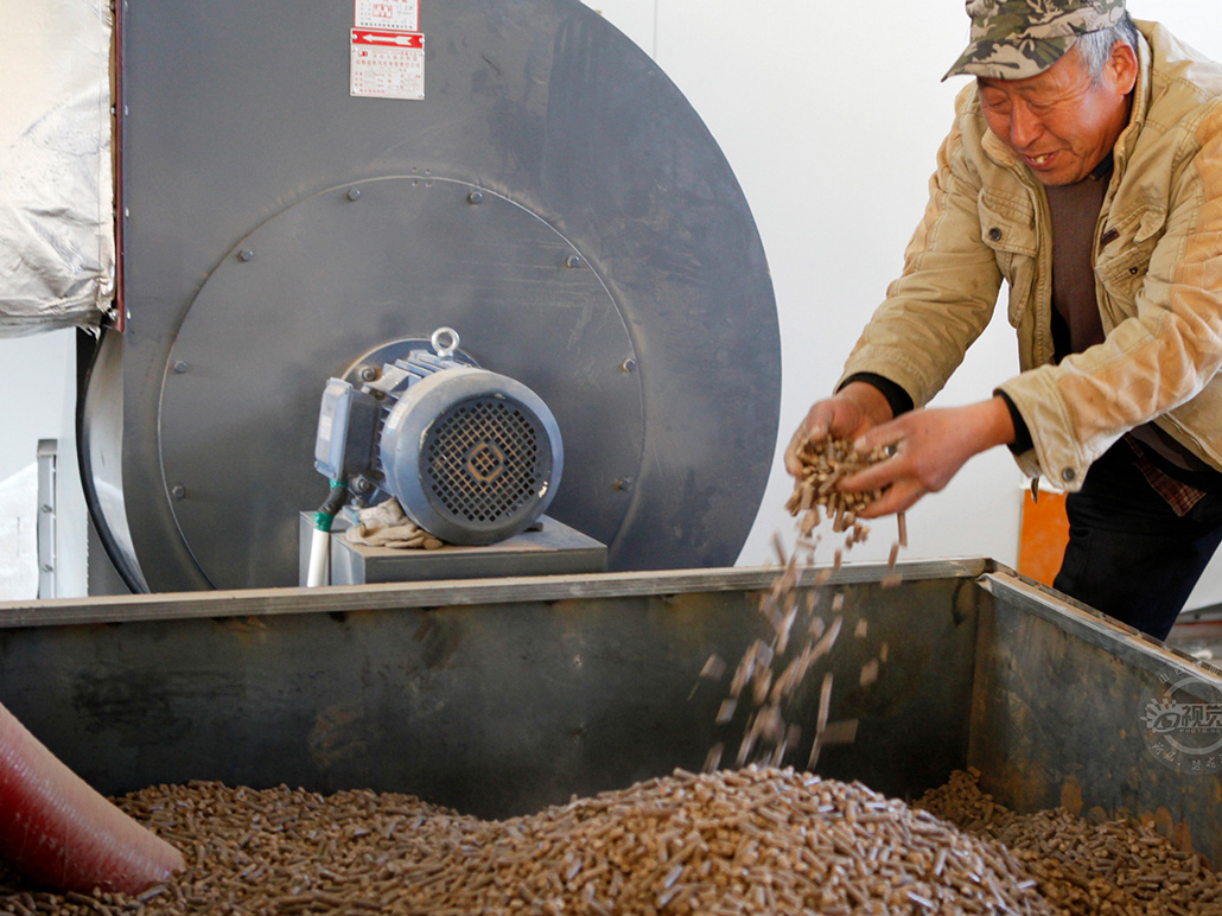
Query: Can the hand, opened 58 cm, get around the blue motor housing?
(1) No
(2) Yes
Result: (2) Yes
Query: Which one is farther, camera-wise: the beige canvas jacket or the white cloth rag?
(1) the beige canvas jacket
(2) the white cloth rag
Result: (2) the white cloth rag
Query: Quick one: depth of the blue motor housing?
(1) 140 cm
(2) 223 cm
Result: (2) 223 cm
